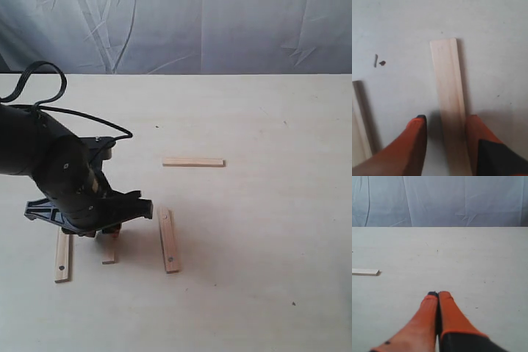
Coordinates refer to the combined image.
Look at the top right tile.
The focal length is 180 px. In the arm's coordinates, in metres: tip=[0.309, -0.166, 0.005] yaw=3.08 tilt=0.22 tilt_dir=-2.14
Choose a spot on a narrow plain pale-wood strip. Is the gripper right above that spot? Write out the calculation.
Narrow plain pale-wood strip: pixel (447, 84)
Spot straight below the gripper: (447, 126)
Offset right in the picture ≈ 0.000 m
Offset up in the picture ≈ 0.027 m
Picture right, in the arm's axes = (cos(yaw), sin(yaw)) = (cos(3.08), sin(3.08)) = (-0.998, 0.062)
Picture up, in the arm's axes = (-sin(yaw), cos(yaw)) = (-0.062, -0.998)
Move = offset right · picture right + offset up · picture up = 0.000 · (-0.998, 0.062) + 0.027 · (-0.062, -0.998) = (-0.002, -0.027) m
Goal = tip + move = (0.309, -0.166) + (-0.002, -0.027) = (0.307, -0.193) m
Length of the move = √((-0.002)² + (-0.027)²) = 0.027 m
Lined up (within 0.02 m)? 0.027 ≥ 0.02, so no
